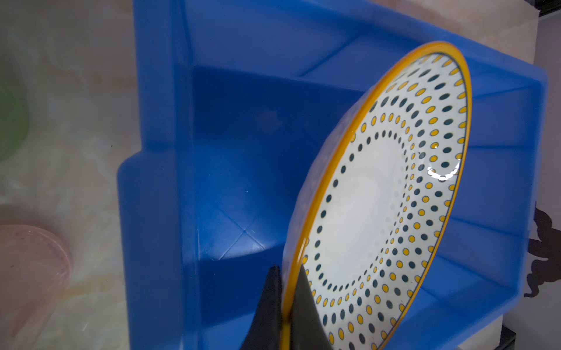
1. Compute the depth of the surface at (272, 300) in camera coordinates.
2.8 in
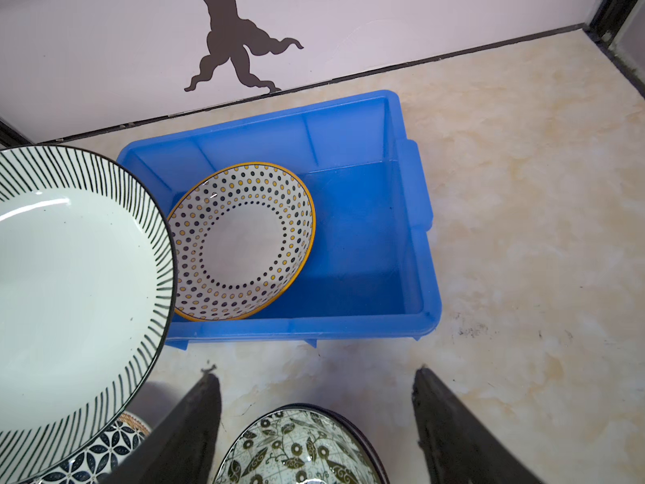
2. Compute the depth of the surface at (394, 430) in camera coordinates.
9.6 in
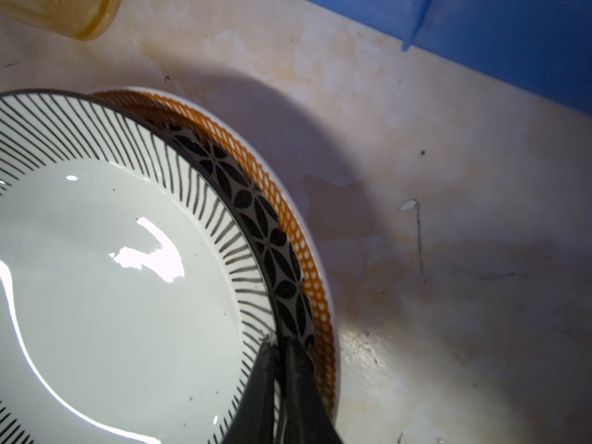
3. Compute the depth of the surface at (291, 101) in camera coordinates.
4.6 in
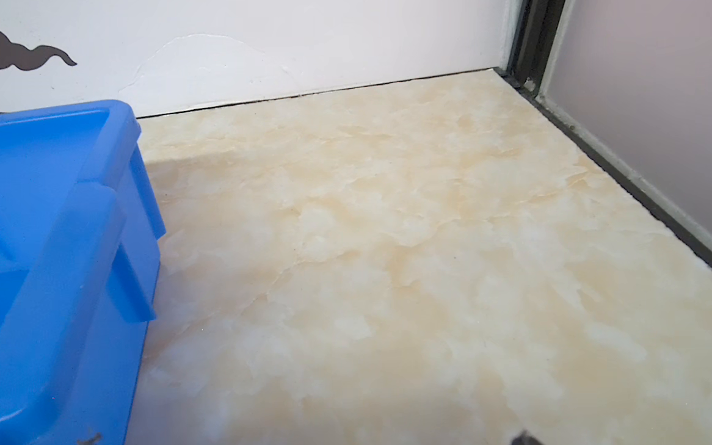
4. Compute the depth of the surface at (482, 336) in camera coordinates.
8.6 in
